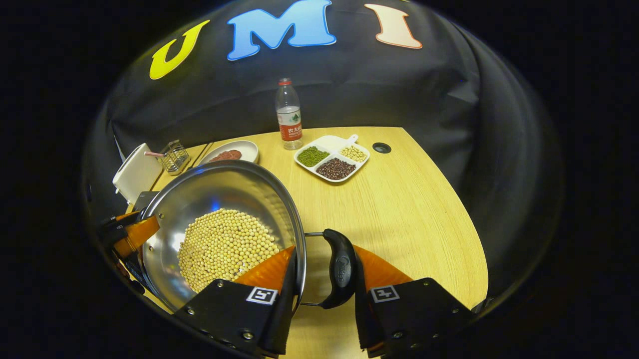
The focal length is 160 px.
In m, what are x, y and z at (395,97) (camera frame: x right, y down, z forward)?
(0.260, -0.337, 0.435)

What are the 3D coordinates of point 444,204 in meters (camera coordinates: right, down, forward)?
(0.272, 0.051, 0.272)

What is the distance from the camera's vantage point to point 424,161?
37.8cm

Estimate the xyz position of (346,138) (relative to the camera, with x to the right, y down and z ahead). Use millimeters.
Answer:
(83, -161, 480)

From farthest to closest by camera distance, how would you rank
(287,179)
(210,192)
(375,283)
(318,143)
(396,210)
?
1. (318,143)
2. (287,179)
3. (396,210)
4. (210,192)
5. (375,283)

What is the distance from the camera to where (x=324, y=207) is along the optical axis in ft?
0.99

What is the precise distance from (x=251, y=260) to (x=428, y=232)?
29.3 cm

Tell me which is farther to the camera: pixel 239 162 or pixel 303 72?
pixel 303 72

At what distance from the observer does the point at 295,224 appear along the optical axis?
0.13 metres

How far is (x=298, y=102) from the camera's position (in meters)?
0.35

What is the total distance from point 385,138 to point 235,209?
47.5 cm

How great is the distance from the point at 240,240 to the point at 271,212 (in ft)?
0.22

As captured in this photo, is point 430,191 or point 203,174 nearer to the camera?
point 203,174

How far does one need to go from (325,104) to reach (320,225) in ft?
1.41

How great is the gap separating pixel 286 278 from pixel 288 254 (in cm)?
3.8

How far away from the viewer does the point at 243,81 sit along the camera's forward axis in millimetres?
375

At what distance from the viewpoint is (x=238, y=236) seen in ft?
0.63

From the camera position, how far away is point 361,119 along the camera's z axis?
1.694 ft

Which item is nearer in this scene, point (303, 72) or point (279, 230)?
point (279, 230)

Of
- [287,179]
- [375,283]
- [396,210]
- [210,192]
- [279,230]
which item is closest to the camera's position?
[375,283]

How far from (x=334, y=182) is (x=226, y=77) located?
20.64 inches

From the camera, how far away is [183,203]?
19.1 centimetres

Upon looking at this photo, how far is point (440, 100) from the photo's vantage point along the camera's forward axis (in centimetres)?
39.6
